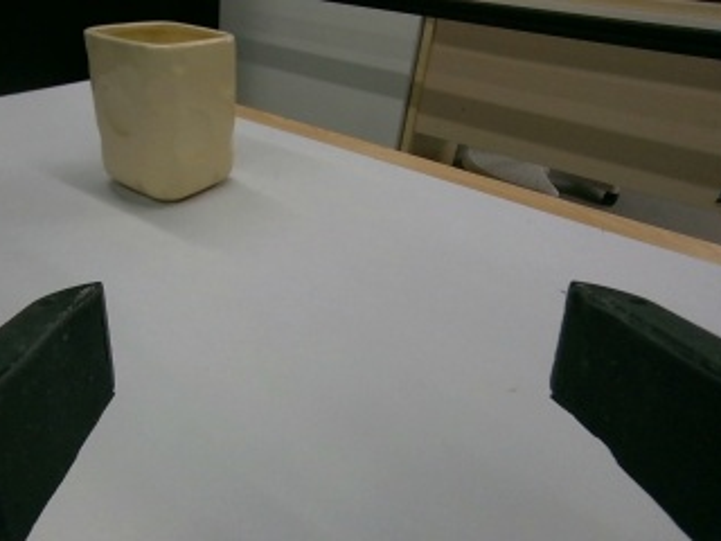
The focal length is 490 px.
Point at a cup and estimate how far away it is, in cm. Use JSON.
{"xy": [158, 61], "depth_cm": 30.4}
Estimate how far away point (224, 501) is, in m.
0.175
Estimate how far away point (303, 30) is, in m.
1.559
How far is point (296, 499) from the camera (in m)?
0.178
